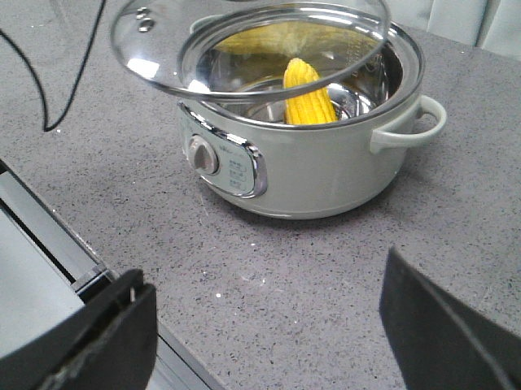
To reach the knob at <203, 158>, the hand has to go left.
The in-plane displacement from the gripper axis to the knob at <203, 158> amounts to 5.5 cm to the left and 3.7 cm down.
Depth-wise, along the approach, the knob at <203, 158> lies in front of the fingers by 26.1 cm.
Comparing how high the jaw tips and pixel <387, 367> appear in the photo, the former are higher.
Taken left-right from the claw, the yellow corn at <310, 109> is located 4.8 cm to the right.
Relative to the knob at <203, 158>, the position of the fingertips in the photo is lower.
